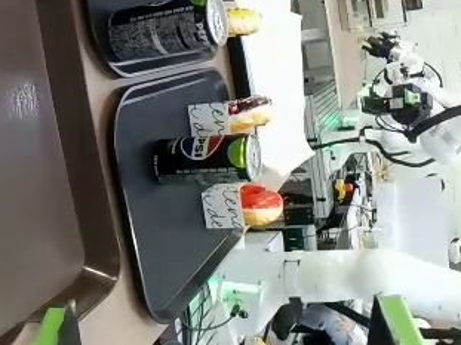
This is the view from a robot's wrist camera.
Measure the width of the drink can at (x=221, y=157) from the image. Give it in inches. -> 1.8 inches
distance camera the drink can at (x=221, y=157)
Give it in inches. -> 21.4 inches
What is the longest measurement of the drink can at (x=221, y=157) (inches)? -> 4.7 inches
